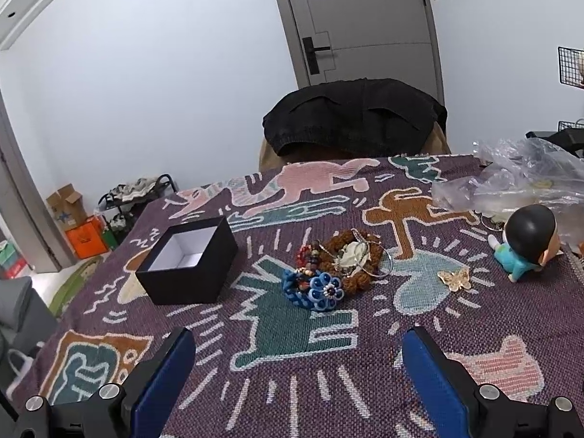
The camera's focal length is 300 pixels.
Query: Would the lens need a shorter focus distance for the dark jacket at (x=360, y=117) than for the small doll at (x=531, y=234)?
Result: No.
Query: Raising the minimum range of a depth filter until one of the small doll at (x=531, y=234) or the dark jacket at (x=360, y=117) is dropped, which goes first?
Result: The small doll.
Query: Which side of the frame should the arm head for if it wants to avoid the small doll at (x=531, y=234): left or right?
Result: Left.
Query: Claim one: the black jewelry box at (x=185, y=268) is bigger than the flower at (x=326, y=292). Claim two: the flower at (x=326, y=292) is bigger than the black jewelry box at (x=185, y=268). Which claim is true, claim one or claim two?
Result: Claim one.
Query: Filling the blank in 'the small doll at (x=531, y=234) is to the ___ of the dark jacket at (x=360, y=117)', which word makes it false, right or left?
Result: Left.
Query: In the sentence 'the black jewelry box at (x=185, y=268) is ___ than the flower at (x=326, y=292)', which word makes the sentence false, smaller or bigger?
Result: Smaller.
